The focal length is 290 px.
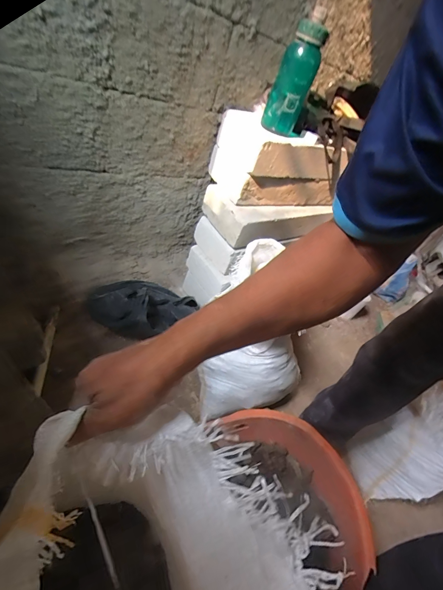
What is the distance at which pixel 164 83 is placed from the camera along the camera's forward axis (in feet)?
2.12

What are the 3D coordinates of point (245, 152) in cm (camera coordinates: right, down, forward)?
(7.1, -41.9, 86.4)

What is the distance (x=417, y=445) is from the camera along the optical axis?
0.70 meters

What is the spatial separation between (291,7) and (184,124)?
346mm

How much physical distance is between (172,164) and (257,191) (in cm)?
25.3

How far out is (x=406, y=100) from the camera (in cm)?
21.7

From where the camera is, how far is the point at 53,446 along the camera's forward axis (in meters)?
0.22

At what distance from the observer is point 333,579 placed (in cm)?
20.7

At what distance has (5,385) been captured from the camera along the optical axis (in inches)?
20.96

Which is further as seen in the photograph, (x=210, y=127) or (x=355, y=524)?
(x=210, y=127)

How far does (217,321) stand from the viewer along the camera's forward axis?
27.4 centimetres

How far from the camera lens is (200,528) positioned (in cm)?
25.2

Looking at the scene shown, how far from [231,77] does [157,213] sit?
0.42m

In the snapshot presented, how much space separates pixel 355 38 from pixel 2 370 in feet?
3.85

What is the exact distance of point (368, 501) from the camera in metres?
0.78

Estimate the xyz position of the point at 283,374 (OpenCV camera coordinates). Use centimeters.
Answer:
(17.0, 21.8, 80.5)

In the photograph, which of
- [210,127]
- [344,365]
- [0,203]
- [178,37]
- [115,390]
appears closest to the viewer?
[115,390]

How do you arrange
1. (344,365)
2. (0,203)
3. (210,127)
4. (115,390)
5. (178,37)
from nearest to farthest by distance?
1. (115,390)
2. (178,37)
3. (0,203)
4. (210,127)
5. (344,365)

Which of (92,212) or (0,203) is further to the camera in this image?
(92,212)

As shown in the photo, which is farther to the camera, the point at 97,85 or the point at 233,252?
the point at 233,252

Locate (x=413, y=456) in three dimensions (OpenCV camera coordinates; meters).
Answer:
(0.463, 0.389, 0.711)

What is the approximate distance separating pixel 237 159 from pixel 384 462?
35.74 inches

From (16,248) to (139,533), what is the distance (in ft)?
2.33
